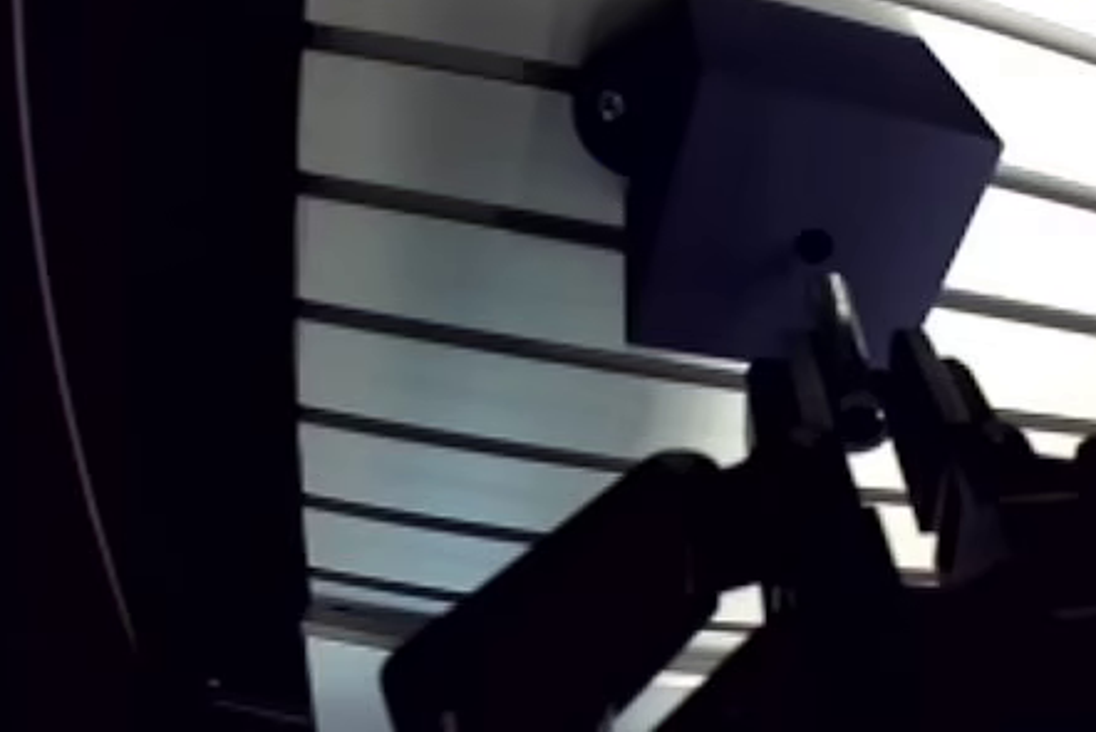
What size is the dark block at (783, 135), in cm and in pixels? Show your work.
Actual size ≈ 9.7 cm
Opposite edges: (734, 358), (812, 9)
Size in the image = √((812 − 734)² + (358 − 9)²) = 358 px
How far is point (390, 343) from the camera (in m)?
0.321
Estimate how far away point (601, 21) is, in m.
0.261
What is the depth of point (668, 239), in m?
0.221
